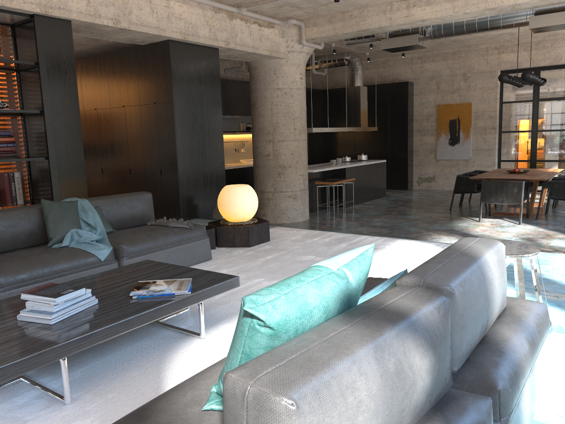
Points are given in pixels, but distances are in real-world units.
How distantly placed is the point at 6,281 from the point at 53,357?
1.43m

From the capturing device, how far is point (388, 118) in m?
14.0

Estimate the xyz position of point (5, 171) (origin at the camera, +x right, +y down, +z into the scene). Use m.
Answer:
(-3.21, -0.46, 5.67)

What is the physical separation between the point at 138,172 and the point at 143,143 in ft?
1.52

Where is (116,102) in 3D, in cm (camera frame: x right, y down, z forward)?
(-259, -170, 765)

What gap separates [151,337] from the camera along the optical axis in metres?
2.94

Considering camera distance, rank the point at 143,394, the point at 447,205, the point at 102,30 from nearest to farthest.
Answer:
the point at 143,394
the point at 102,30
the point at 447,205

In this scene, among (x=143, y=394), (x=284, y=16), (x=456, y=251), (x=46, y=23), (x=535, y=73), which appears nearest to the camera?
(x=456, y=251)

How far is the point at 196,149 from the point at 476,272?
19.6ft

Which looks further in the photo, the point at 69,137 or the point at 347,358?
the point at 69,137

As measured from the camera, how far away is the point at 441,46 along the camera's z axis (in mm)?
12683

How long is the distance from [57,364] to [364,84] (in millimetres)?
13403

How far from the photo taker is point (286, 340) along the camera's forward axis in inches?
50.3

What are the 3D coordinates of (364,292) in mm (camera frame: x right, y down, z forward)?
(418, 406, 2477)

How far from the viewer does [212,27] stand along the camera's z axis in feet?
23.8

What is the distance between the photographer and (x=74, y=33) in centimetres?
625

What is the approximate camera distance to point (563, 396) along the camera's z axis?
7.14 ft

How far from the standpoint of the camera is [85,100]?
8.11 metres

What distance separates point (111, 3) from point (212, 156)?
2.58 metres

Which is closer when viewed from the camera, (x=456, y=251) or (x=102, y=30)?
(x=456, y=251)

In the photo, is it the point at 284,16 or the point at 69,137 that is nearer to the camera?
the point at 69,137

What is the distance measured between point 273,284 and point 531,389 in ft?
4.15

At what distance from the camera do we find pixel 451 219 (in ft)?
29.9
